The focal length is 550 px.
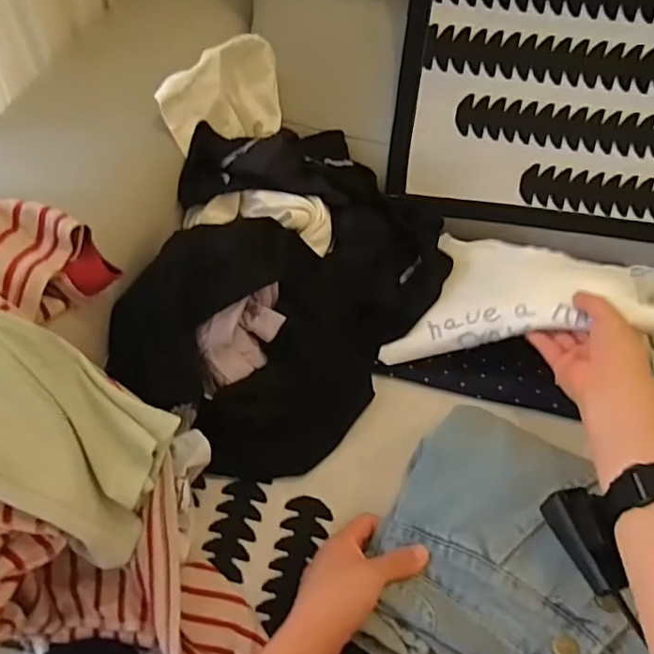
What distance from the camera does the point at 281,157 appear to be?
1.857ft

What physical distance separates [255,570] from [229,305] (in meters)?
0.232

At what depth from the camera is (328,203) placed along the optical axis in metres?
0.600

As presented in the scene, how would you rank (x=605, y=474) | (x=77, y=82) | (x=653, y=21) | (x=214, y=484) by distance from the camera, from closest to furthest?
(x=605, y=474) → (x=214, y=484) → (x=653, y=21) → (x=77, y=82)

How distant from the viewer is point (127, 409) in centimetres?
41.3

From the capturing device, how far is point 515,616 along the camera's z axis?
16.15 inches

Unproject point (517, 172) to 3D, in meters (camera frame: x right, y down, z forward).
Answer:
(0.224, -0.183, 0.655)

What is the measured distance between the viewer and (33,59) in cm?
63.2

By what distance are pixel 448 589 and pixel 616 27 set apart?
573mm

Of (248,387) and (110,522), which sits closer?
(110,522)

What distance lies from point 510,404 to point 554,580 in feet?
0.576

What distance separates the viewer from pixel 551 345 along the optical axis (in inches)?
19.67

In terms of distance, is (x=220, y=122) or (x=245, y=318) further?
(x=220, y=122)

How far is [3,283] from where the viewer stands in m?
0.391

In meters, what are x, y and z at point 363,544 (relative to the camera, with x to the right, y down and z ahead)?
(0.030, 0.185, 0.469)

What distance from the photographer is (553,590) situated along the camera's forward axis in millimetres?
414

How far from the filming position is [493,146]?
0.653m

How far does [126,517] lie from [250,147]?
374 millimetres

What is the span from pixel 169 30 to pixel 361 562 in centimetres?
67.7

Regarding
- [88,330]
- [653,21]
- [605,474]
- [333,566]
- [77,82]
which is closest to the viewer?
[605,474]

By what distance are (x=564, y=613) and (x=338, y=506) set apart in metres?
0.195

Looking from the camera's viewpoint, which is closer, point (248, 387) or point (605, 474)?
point (605, 474)

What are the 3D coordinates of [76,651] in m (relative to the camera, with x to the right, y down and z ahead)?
(-0.200, 0.258, 0.433)
